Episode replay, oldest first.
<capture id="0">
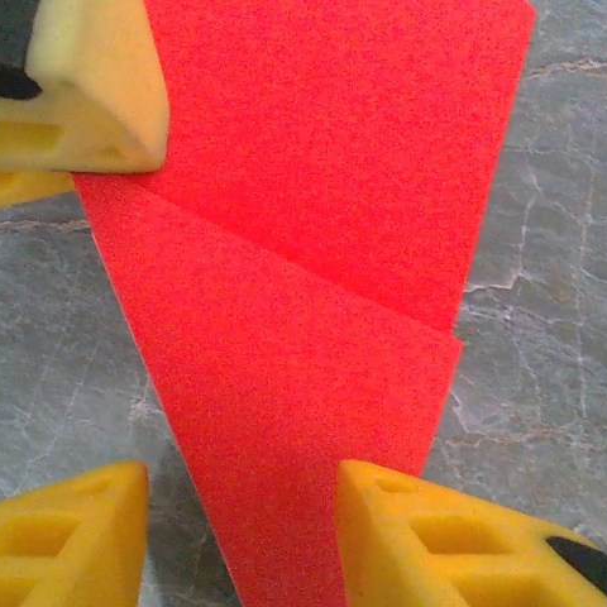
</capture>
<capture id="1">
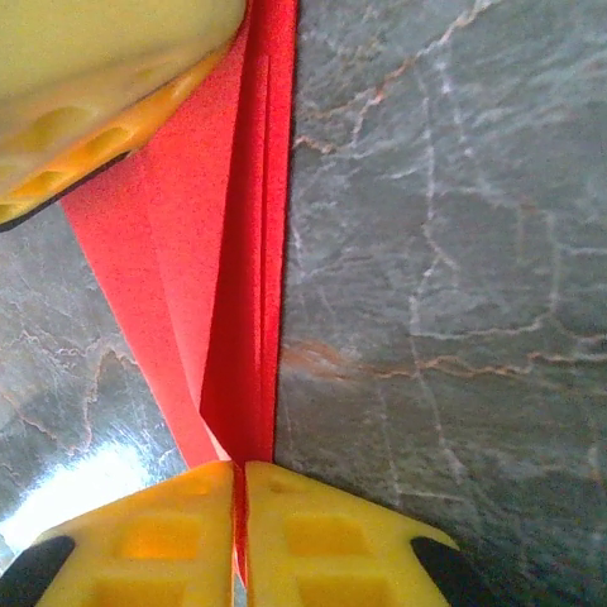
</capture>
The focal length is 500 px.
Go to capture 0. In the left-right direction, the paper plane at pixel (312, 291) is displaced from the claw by 17 mm right.
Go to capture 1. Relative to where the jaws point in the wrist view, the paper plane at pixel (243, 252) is 45 mm up.
